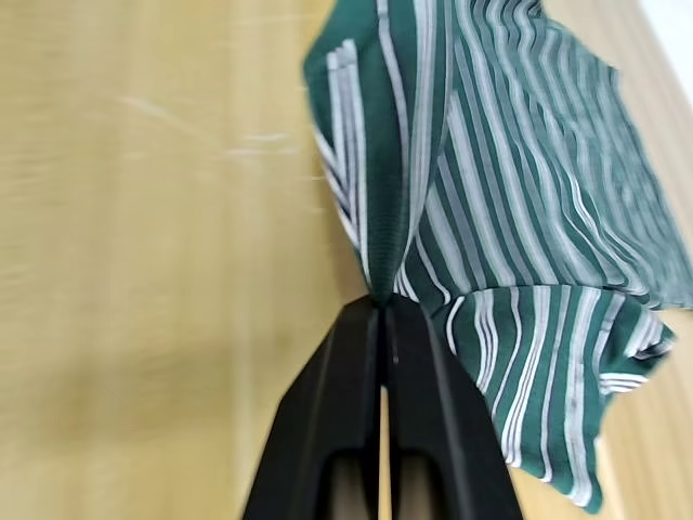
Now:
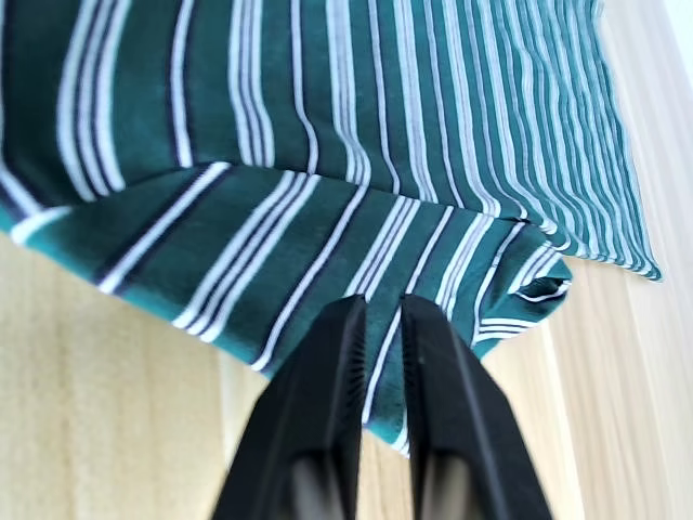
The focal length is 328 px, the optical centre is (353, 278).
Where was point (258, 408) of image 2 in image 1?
on the gripper
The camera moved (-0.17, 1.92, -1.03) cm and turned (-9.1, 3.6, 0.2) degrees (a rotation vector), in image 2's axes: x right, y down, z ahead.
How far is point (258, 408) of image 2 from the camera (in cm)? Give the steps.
In image 1: it moves with the camera, so can't triangulate
Estimated depth ≈ 6.2 cm
